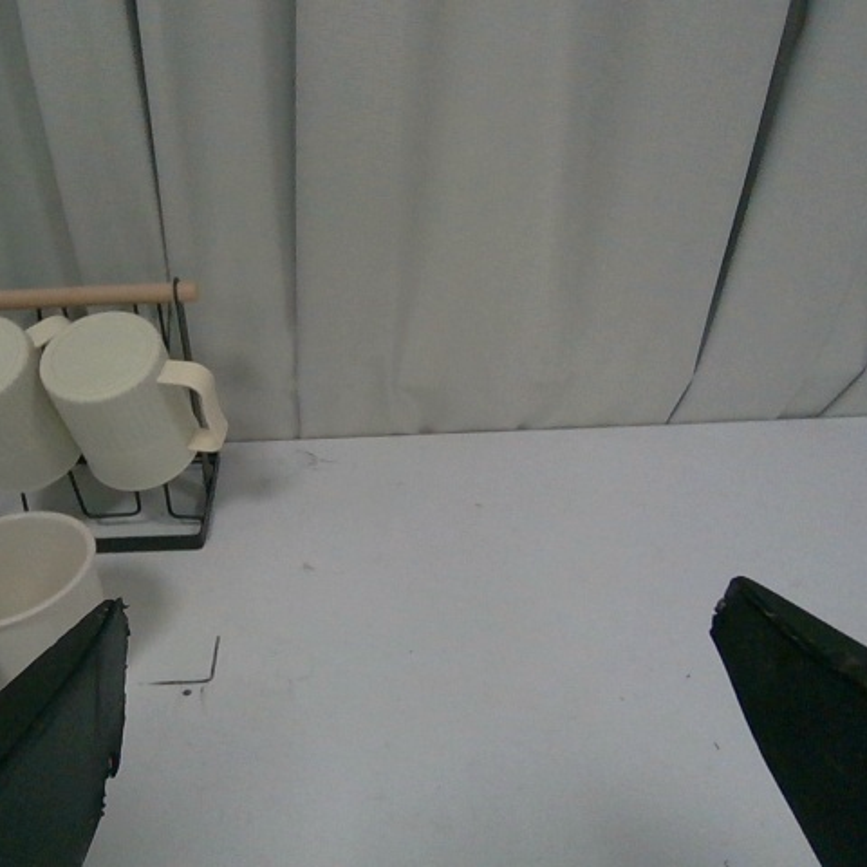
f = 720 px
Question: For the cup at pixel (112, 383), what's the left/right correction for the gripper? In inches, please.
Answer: left 5.5 in

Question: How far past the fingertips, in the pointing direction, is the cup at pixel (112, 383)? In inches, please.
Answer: 12.1 in

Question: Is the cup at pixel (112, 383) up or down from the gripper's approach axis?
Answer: down

